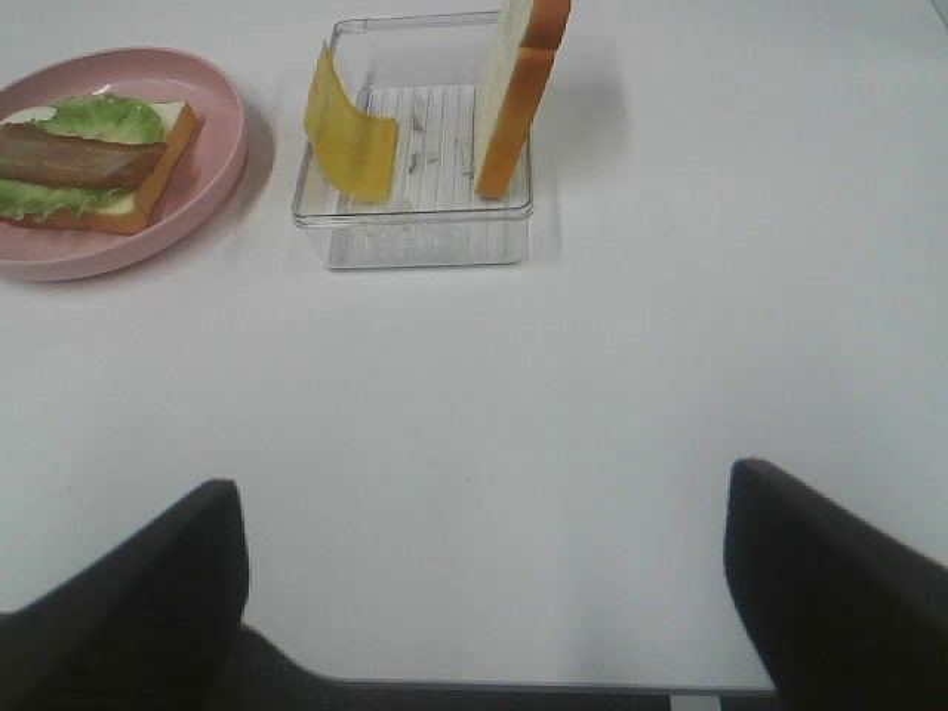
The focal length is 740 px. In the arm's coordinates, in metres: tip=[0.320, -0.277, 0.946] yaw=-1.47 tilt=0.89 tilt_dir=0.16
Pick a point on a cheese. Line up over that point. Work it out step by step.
Cheese: at (351, 128)
Spot straight below the gripper: (503, 667)
Offset right in the image ≈ -0.093 m
Offset up in the image ≈ 0.331 m
Image right, in the arm's axes = (cos(yaw), sin(yaw)) = (cos(-1.47), sin(-1.47)) = (0.101, -0.995)
Image up, in the arm's axes = (-sin(yaw), cos(yaw)) = (0.995, 0.101)
Move = offset right · image right + offset up · image up = -0.093 · (0.101, -0.995) + 0.331 · (0.995, 0.101) = (0.320, 0.126) m
Goal = tip + move = (0.320, -0.277) + (0.320, 0.126) = (0.640, -0.151) m
Distance to move = √(0.320² + 0.126²) = 0.344 m
Lined up already (within 0.02 m)? 0.344 ≥ 0.02, so no
